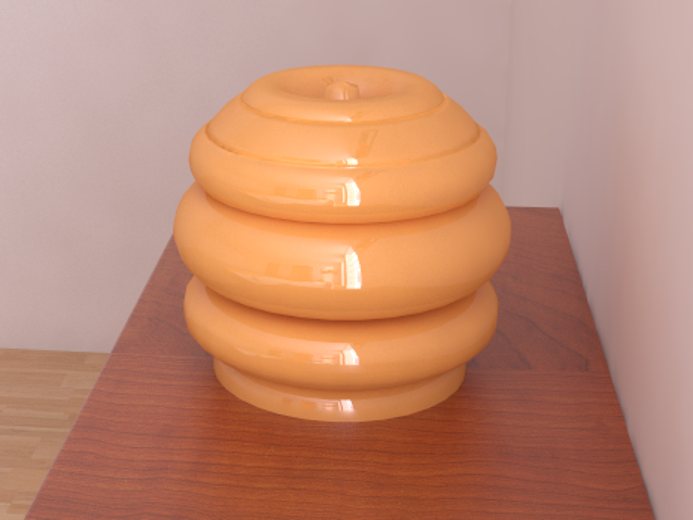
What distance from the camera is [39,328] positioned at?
2.55 m

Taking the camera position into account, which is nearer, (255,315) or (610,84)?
(255,315)

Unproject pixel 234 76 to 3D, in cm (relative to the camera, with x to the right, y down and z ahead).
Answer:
(-20, -33, 235)

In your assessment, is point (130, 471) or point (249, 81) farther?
point (249, 81)

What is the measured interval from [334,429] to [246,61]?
4.73ft

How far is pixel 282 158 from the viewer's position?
936 mm

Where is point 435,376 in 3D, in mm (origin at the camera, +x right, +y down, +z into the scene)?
(65, 86, 998)

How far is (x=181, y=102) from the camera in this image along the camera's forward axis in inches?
93.3

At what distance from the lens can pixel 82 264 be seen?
8.18ft

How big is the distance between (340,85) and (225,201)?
5.1 inches

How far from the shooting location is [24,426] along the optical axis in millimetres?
2269

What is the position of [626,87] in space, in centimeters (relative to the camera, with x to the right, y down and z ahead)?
(22, -13, 105)

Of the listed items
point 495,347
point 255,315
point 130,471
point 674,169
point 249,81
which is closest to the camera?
point 674,169

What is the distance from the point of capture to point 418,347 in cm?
97

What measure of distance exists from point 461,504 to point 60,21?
5.43ft

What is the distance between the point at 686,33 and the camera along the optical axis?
83cm

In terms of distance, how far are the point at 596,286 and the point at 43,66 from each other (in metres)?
1.45

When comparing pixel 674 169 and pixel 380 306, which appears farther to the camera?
pixel 380 306

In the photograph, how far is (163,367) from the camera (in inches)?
42.6

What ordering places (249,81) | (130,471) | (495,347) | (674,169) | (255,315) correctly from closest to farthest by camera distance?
(674,169) → (130,471) → (255,315) → (495,347) → (249,81)

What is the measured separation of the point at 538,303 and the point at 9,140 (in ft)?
4.78

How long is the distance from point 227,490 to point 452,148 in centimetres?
29

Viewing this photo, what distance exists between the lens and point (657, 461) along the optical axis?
889mm
